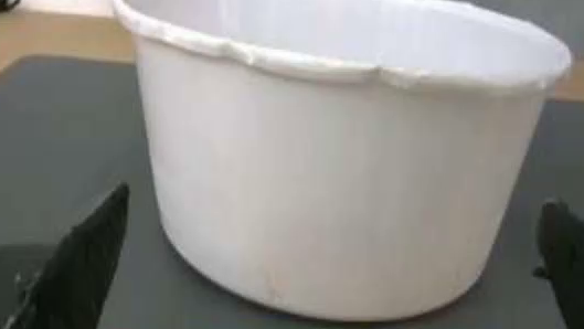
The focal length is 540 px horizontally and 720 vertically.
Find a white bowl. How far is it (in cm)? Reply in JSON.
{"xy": [340, 151], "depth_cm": 20.2}
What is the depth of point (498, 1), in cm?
300.6
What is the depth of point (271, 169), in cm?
21.1
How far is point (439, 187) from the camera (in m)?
0.216
